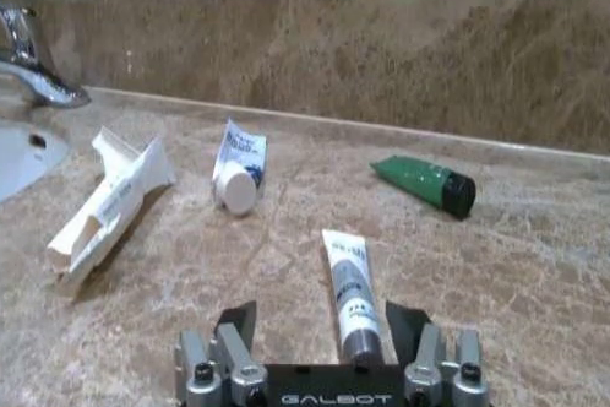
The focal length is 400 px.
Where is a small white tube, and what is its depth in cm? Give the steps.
Position in the image: (350, 293)
Opposite edges: (334, 298), (374, 292)
Apparent size = √((374 - 334)² + (298 - 292)²) = 40 px
Physical size ≈ 2.4 cm
Distance from the camera = focal length · physical size / apparent size = 400 · 2.4 / 40 = 24.0 cm
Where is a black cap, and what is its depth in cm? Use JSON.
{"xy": [459, 196], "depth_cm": 32.5}
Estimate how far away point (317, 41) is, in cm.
49.9
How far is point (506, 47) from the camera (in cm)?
40.9
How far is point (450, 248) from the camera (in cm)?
30.3
